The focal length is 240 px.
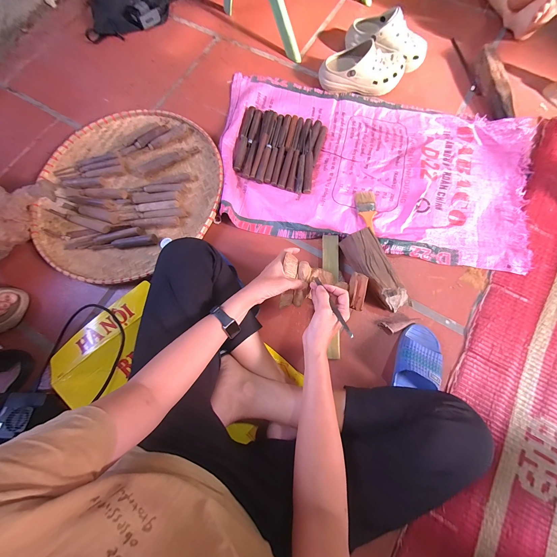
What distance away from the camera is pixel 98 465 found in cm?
24.5

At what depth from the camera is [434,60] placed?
0.713 meters

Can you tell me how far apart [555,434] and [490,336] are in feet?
0.679

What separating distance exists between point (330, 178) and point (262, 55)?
1.675 ft

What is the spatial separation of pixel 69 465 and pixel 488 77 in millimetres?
1169

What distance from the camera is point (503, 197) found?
0.611 metres

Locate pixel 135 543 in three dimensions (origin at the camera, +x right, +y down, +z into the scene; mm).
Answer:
(-126, 233, 212)

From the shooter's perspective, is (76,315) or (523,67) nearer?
(76,315)

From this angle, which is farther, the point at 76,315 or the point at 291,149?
the point at 291,149

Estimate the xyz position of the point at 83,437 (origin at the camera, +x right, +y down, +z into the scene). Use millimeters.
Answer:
(-194, 157, 239)

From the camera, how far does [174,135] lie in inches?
26.78

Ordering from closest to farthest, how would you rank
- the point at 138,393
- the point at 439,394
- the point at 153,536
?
the point at 153,536 → the point at 138,393 → the point at 439,394

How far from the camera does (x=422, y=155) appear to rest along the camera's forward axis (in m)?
0.629

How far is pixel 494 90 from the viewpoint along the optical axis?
663 millimetres

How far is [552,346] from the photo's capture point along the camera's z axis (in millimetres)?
521

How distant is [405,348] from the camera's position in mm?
496

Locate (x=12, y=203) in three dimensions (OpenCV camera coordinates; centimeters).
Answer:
(-58.0, -16.3, 52.5)

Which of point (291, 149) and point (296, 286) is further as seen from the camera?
point (291, 149)

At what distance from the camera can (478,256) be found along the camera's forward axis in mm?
579

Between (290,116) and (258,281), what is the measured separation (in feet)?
1.724

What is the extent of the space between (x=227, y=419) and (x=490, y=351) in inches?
22.29

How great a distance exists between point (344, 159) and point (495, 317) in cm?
52.9

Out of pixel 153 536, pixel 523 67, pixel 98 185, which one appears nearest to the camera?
pixel 153 536
